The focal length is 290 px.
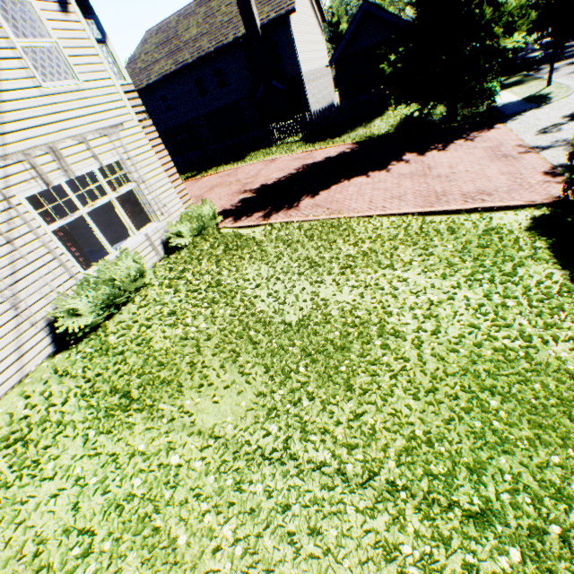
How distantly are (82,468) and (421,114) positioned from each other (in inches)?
756

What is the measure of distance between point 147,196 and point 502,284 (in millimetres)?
9002

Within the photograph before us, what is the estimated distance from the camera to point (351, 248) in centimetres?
736

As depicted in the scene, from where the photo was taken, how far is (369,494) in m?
3.10

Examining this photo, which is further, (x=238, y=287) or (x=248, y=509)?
(x=238, y=287)

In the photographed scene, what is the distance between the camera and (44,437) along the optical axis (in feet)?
13.6

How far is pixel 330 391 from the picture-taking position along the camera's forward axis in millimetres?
4230

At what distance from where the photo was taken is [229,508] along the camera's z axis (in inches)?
129

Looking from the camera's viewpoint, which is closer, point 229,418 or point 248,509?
point 248,509

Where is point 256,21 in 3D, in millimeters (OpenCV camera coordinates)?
(-2119, -18213, 19656)

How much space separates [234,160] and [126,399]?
20294 mm

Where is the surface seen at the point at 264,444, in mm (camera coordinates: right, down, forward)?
(-293, 2017, 3678)

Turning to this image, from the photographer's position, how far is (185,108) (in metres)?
25.4

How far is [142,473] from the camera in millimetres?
3729

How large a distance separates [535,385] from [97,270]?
27.9 ft

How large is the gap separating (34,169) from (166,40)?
27636 mm

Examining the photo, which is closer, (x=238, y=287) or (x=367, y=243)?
(x=238, y=287)

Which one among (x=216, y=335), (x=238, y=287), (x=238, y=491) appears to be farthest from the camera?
(x=238, y=287)

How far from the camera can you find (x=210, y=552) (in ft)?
9.88

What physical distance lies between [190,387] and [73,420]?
1.73 meters

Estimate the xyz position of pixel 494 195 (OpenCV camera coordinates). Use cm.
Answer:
(586, -257, 810)

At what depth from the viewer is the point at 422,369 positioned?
4.13 metres

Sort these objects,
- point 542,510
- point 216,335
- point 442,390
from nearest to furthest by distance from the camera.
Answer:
point 542,510
point 442,390
point 216,335
